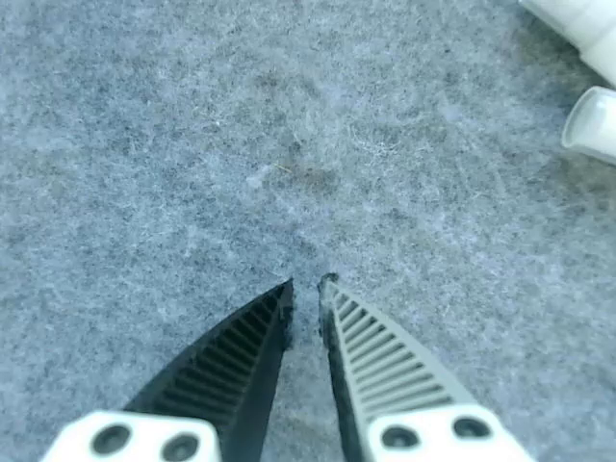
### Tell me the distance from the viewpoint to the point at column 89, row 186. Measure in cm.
14.3 cm

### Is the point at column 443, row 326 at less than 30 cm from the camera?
Yes

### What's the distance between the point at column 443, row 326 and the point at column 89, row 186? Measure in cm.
12.0 cm

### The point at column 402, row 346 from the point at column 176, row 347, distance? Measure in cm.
7.4 cm

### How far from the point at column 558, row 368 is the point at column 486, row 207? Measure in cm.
5.0 cm

